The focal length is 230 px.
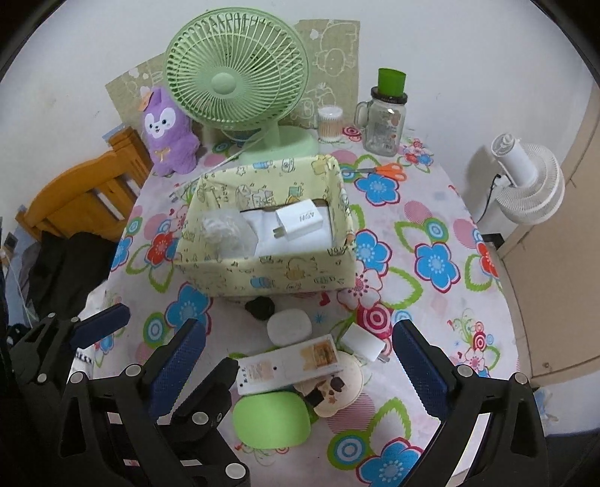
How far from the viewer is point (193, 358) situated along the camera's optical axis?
0.302ft

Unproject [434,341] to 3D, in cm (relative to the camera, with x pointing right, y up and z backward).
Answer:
(17.8, -11.1, -24.9)

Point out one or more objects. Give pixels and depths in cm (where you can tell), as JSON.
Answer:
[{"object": "long white pack", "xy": [288, 361], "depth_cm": 23.5}, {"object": "white oval case", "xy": [289, 328], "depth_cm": 26.3}, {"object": "cotton swab tub", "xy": [330, 124], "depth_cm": 43.1}, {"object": "yellow patterned box", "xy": [262, 279], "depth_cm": 25.2}, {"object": "green lid", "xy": [392, 82], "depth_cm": 29.5}, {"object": "wooden chair", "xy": [82, 195]}]

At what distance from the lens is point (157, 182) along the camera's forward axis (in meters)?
0.474

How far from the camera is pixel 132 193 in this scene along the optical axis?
0.598 metres

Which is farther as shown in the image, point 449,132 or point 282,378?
point 449,132

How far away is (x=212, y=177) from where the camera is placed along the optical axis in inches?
11.96

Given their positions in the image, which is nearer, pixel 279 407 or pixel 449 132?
pixel 279 407

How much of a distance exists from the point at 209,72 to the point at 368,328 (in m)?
0.391

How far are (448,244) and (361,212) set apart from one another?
0.157m

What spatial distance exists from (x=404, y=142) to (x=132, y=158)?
691 mm

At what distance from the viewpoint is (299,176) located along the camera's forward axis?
12.27 inches

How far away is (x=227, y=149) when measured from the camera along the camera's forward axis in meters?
0.497

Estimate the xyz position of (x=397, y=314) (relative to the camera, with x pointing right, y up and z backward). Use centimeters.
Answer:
(12.8, -7.5, -27.3)

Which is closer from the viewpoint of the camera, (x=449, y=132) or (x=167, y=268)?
(x=167, y=268)

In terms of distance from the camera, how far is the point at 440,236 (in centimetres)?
32.6

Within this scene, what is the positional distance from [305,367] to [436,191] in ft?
1.266

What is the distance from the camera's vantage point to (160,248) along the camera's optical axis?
36.6 centimetres
